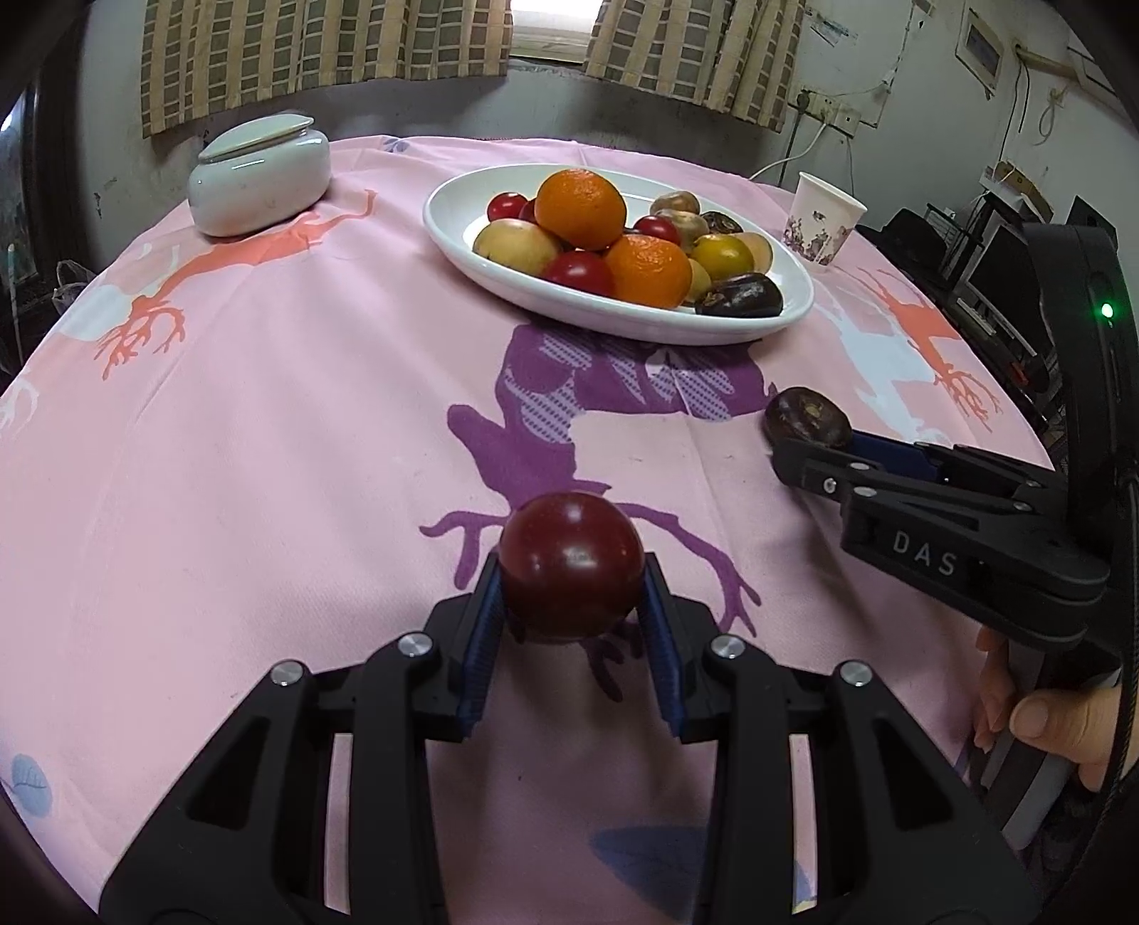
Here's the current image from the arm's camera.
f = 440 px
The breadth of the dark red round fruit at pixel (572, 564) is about 36 millimetres.
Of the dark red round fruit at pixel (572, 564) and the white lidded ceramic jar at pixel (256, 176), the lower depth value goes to the dark red round fruit.
